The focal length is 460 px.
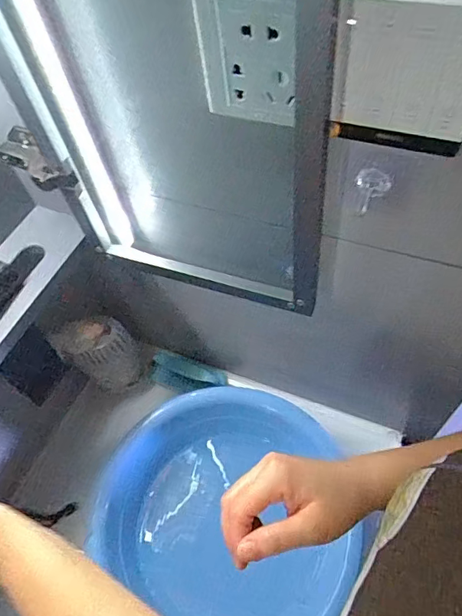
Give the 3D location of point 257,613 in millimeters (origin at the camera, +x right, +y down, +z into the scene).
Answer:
(33, 378, 572)

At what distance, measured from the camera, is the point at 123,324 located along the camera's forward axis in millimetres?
673

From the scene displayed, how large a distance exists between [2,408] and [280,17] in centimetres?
57.3

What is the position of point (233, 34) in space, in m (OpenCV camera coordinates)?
(0.002, -0.167, 0.281)

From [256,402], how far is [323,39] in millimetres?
467

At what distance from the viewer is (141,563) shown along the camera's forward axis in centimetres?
59.8

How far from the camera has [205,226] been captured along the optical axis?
459 millimetres

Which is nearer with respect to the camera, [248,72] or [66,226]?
[248,72]

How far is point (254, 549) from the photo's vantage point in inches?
13.39

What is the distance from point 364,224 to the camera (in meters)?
0.38

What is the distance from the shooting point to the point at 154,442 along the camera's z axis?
0.65 metres

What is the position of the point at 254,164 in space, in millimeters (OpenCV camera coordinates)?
(19, -116, 372)

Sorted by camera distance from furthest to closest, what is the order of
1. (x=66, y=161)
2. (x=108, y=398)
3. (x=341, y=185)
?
(x=108, y=398) → (x=66, y=161) → (x=341, y=185)

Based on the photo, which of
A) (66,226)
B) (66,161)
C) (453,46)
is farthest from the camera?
(66,226)

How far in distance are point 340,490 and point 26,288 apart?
361mm

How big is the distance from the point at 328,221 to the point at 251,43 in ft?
0.51

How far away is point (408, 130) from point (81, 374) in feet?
1.82

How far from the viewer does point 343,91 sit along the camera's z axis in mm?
277

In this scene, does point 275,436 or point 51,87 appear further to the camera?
point 275,436

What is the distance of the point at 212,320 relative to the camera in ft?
2.08

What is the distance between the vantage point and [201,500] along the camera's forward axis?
0.65 m

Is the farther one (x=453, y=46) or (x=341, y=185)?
(x=341, y=185)

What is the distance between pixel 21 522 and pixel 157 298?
1.051 feet
